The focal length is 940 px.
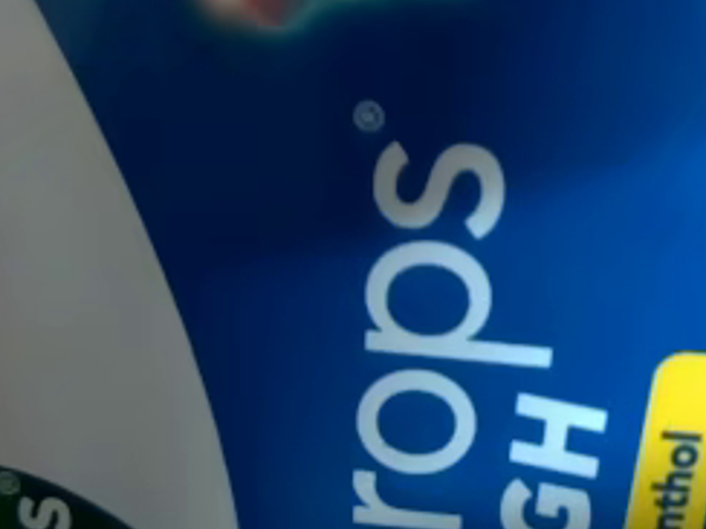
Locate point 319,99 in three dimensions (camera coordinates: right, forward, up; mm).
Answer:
(-2, 53, 9)

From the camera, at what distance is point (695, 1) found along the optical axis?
0.048 m

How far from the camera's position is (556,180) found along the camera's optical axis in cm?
5.2

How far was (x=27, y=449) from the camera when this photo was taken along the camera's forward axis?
0.064 m

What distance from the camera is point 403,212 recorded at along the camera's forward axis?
2.14 inches

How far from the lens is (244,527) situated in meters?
0.063

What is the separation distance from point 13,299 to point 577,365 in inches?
1.37

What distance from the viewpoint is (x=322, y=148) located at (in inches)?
2.11

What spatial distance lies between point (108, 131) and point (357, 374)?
2.0 cm

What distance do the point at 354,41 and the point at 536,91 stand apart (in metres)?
0.010

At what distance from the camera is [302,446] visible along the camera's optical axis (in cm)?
6.1

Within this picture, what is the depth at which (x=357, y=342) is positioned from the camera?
0.057 metres

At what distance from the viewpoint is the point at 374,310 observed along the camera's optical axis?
0.057 metres

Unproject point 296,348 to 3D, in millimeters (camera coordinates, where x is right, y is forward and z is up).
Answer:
(-3, 58, -5)

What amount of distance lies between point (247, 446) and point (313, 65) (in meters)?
0.025

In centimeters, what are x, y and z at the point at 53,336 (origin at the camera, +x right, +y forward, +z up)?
(-1.8, 6.0, -0.4)
